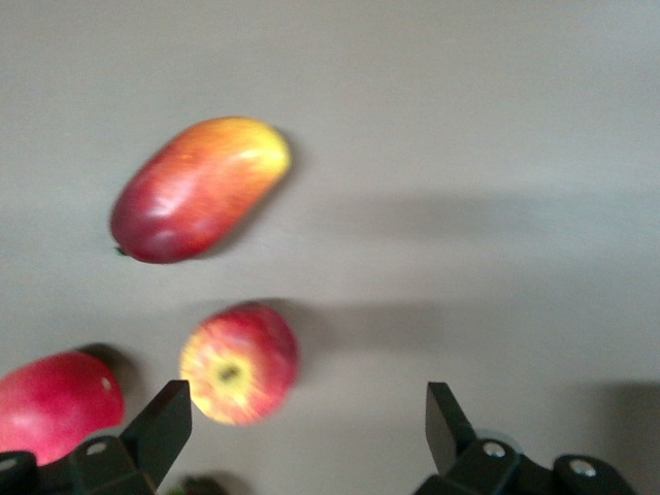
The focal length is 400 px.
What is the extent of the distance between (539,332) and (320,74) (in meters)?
0.24

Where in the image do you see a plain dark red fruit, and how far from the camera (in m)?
(56,404), 0.237 m

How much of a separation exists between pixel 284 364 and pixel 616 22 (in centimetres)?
31.9

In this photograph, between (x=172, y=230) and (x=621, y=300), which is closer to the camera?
(x=172, y=230)

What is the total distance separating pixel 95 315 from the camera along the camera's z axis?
0.961ft

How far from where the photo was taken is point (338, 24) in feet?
0.90

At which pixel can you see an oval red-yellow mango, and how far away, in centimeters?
(201, 189), 23.1 centimeters

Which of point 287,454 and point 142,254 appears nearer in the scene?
point 142,254

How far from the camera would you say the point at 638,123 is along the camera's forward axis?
0.913 ft

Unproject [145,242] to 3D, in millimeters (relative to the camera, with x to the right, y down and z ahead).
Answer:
(-113, -5, 240)

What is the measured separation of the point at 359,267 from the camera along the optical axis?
28.8cm

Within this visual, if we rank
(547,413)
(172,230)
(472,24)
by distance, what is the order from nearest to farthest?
(172,230), (472,24), (547,413)

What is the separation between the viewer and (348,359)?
0.29 m

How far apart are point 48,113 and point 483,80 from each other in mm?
308

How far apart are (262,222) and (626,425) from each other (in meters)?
0.31

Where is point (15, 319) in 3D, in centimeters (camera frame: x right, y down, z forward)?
(-23.5, 5.0, 29.3)

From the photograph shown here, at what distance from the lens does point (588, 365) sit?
292 mm

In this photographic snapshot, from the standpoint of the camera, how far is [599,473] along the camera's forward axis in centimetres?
9.3

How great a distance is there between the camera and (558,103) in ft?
0.91
